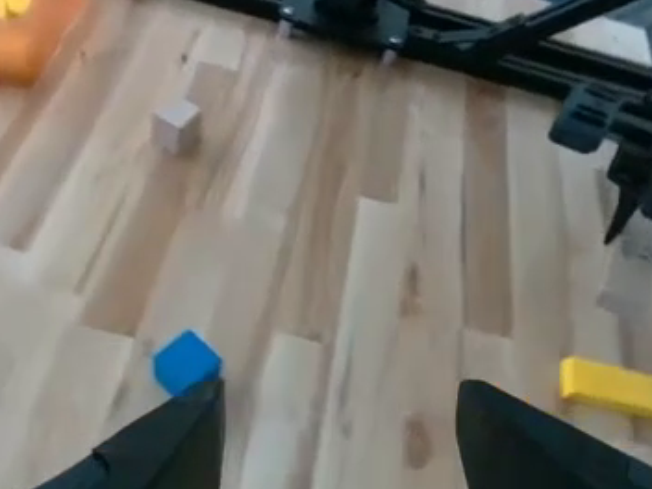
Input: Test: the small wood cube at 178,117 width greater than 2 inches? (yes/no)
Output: No
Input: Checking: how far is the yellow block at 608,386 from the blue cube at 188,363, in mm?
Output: Around 297 millimetres
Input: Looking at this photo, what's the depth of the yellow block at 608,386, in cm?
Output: Around 42.8 centimetres
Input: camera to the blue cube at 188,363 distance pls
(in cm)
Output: Around 36.3 centimetres
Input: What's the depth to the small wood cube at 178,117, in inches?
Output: Around 18.4 inches
